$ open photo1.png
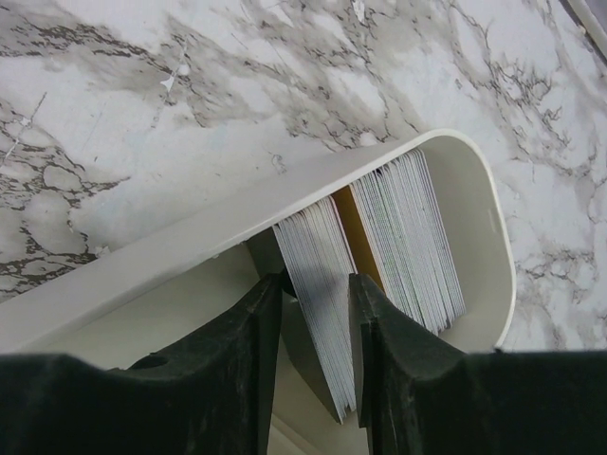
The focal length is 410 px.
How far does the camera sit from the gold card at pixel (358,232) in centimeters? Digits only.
16.4
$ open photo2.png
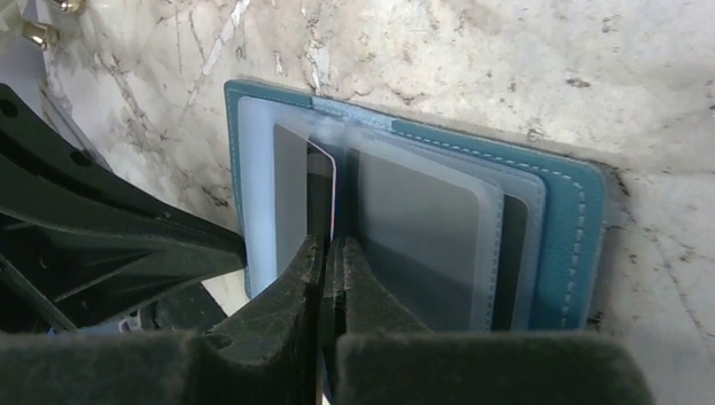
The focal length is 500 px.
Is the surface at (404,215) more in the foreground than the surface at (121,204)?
yes
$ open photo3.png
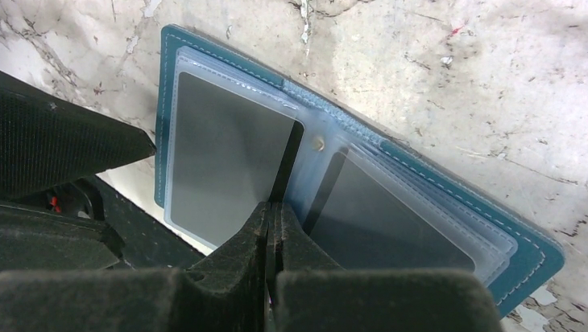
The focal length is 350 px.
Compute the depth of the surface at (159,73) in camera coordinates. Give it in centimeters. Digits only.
15.9
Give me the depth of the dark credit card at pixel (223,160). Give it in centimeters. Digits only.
15.3
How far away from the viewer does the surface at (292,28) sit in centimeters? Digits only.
12.2
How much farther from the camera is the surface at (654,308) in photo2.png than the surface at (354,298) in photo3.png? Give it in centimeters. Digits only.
6.6
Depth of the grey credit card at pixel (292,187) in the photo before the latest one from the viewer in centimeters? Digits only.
18.0
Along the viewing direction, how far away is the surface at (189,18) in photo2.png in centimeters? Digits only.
23.2
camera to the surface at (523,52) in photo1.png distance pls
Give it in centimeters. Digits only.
31.4
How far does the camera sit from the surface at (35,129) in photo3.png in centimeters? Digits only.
13.5
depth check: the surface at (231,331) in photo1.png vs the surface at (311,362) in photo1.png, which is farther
surface at (311,362) in photo1.png
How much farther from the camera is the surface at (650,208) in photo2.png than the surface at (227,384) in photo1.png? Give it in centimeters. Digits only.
2.2
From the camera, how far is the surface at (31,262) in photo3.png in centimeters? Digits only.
10.2
